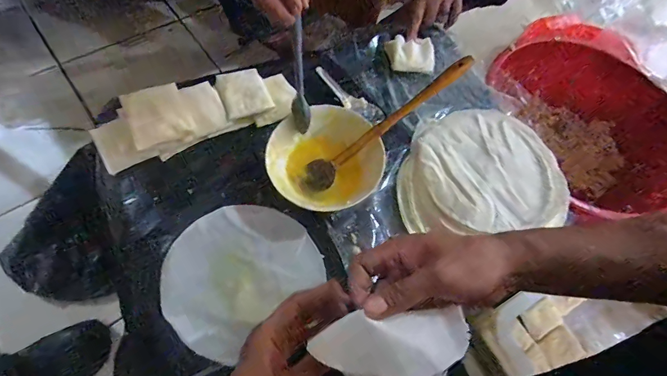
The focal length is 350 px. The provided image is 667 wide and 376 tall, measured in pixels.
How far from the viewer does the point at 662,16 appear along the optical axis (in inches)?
52.73

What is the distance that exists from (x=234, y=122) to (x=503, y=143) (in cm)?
39.8

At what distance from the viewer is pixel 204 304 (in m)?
0.407

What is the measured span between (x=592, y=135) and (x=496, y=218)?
0.477m

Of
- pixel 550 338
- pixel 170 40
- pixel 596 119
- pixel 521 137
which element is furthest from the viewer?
pixel 170 40

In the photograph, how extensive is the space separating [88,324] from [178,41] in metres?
0.657

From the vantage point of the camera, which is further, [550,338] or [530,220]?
[550,338]

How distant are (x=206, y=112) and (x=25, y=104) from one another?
55.7 centimetres

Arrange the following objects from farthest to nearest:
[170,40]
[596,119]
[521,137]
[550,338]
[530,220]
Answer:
[170,40]
[596,119]
[550,338]
[521,137]
[530,220]

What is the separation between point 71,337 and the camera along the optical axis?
0.560 meters

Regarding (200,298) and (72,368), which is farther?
(72,368)

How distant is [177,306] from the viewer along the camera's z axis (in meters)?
0.404

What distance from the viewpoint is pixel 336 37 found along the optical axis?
22.64 inches

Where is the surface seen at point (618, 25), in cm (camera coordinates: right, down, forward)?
(89.3, -50.8, 109.4)

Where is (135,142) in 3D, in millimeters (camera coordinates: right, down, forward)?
(-250, -58, 442)

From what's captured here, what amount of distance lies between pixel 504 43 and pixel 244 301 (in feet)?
3.720

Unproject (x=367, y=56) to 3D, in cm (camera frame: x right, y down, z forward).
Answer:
(5.7, -22.2, 58.7)

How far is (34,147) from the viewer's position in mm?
715

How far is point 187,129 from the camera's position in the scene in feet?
1.504

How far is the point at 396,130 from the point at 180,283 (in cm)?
36.7

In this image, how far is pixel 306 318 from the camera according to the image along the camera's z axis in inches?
12.76

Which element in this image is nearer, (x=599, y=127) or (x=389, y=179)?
(x=389, y=179)

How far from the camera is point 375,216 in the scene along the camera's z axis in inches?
19.10
